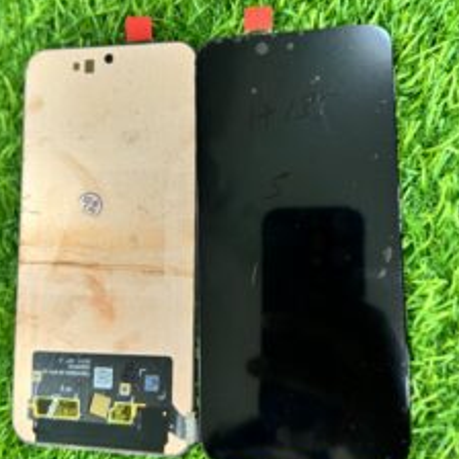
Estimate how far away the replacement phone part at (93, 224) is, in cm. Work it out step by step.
Opposite edges: (103, 46), (103, 451)
Physical span ≈ 15.9 cm
Apparent span = 451 − 46 = 405 px
Focal length ≈ 570 px
Distance = focal length × physical span ÷ apparent span = 570 × 15.9 ÷ 405 = 22.4 cm
